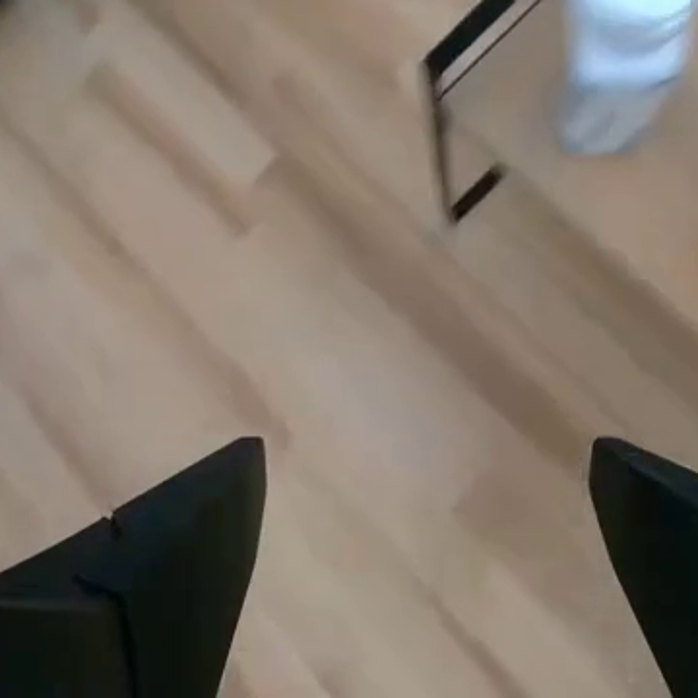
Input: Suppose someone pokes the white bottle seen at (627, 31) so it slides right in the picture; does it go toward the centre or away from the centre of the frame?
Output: Away from the centre
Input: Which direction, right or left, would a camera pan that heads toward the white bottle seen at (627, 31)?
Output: Right
